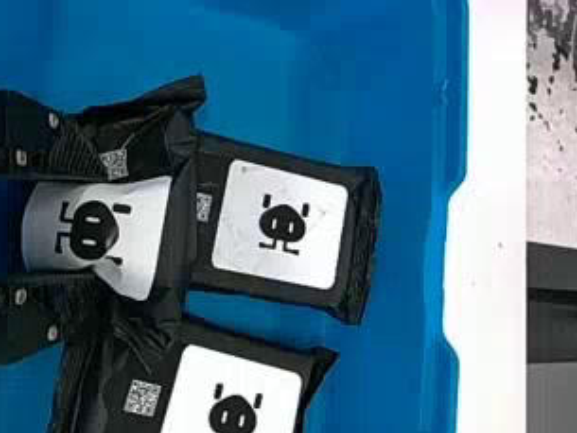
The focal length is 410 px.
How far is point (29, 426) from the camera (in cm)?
18.8
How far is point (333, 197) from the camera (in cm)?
22.5
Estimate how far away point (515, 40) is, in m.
0.328
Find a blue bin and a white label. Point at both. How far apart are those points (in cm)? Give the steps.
Blue bin: pixel (337, 72), depth: about 26.0 cm
White label: pixel (284, 208), depth: about 21.6 cm
Offset across the image: about 9.7 cm
Depth offset = 26.0 - 21.6 = 4.4 cm
Distance = sqrt(offset across the image^2 + depth offset^2) = sqrt(9.7^2 + 4.4^2) = 10.7 cm
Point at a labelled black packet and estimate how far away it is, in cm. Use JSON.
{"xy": [220, 399], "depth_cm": 20.7}
